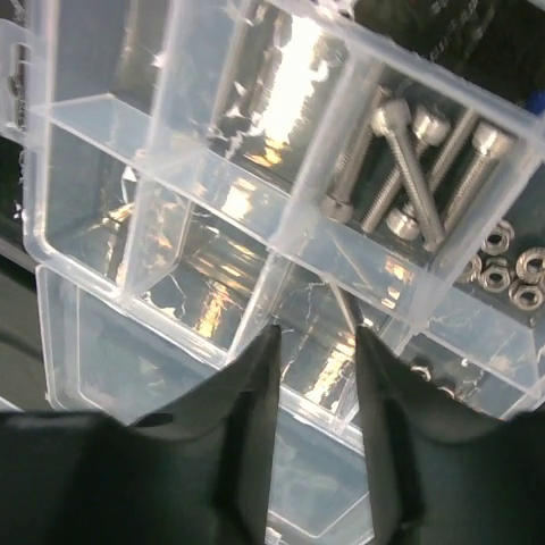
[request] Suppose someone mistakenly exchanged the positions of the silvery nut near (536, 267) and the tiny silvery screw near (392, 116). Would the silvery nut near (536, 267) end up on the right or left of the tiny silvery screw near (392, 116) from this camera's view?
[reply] left
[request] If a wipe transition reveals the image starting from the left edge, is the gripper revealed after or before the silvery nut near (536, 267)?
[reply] before
